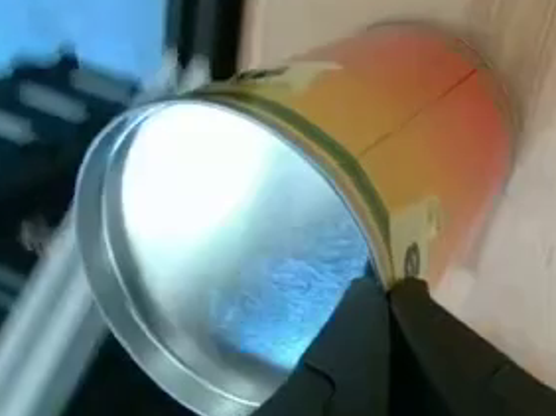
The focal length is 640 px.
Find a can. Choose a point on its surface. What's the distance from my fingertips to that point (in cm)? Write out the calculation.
Where the fingertips would meet: pixel (394, 310), depth ~ 10.9 cm
Can: pixel (271, 223), depth ~ 12.4 cm
Ahead = object depth - fingertip depth = 12.4 - 10.9 = 1.5 cm
Right of the fingertips ~ -2.2 cm
Down from the fingertips ~ -1.4 cm
Straight-line distance = sqrt(ahead**2 + right**2 + down**2) = sqrt(1.5**2 + (-2.2)**2 + (-1.4)**2) = 3.0 cm
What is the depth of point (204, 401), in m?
0.133
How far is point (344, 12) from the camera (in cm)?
19.2
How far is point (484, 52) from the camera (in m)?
0.180
